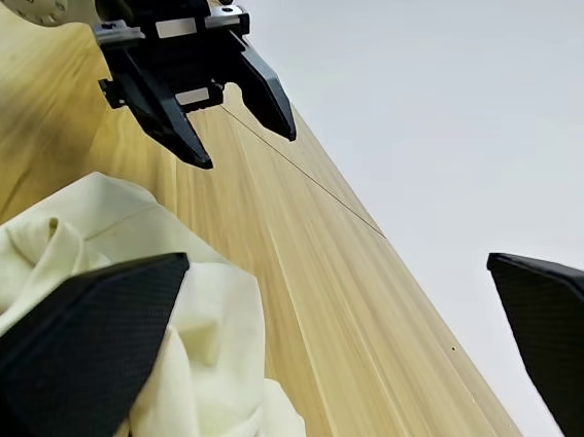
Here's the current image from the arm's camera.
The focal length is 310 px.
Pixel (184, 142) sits 15.6 centimeters from the camera.
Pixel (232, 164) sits 46.4 centimeters from the camera.
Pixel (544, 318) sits 6.7 centimeters from the camera.
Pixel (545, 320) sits 6.7 centimeters from the camera.
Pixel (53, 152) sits 25.8 centimeters from the camera.
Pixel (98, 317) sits 6.3 centimeters from the camera.
